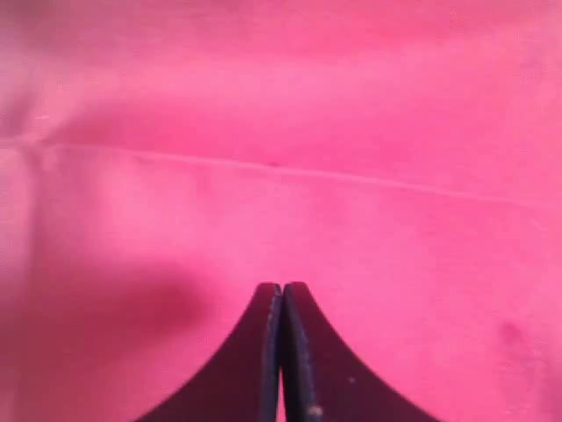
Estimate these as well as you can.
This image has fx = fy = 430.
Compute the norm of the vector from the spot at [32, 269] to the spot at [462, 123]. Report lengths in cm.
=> 15
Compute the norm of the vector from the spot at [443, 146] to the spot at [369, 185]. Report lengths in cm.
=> 3
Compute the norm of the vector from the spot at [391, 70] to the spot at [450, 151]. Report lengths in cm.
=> 4
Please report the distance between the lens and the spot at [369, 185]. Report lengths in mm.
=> 151
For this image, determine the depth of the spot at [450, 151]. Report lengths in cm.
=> 15
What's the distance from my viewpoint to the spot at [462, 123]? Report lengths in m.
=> 0.15
